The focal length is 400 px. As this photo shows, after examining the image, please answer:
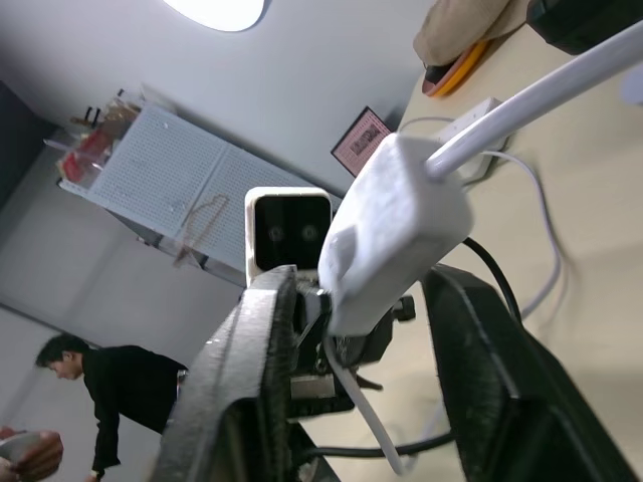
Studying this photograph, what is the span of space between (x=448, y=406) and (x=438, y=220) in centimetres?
3.8

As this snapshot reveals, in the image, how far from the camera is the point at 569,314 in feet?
0.802

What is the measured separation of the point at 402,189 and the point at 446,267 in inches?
0.73

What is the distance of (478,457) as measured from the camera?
68mm

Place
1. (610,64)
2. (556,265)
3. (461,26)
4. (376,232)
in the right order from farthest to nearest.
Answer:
(461,26) > (556,265) > (376,232) > (610,64)

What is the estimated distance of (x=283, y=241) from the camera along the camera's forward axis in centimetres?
22.3

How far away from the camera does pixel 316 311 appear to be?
11.2 cm

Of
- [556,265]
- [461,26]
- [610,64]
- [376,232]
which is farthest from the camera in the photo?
[461,26]

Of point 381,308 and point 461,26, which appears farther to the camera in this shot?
point 461,26

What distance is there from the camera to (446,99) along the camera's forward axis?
0.688 meters

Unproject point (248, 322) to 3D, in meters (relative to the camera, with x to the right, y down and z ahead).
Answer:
(-0.012, 0.015, 0.070)

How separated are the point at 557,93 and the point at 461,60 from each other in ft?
2.131

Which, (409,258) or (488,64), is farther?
(488,64)

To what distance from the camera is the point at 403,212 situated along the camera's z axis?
0.252ft

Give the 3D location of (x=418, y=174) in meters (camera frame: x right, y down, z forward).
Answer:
(0.020, -0.013, 0.078)

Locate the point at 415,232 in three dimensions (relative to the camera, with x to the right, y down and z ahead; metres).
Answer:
(0.019, -0.002, 0.075)

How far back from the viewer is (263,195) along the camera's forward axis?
22.1 cm

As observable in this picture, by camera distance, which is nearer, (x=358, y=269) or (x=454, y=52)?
(x=358, y=269)

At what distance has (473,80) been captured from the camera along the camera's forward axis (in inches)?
24.19

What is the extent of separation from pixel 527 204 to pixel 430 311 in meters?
0.309

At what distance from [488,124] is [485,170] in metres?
0.401

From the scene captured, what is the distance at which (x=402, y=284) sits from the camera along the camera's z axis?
0.088 metres

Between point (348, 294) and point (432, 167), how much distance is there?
0.116ft
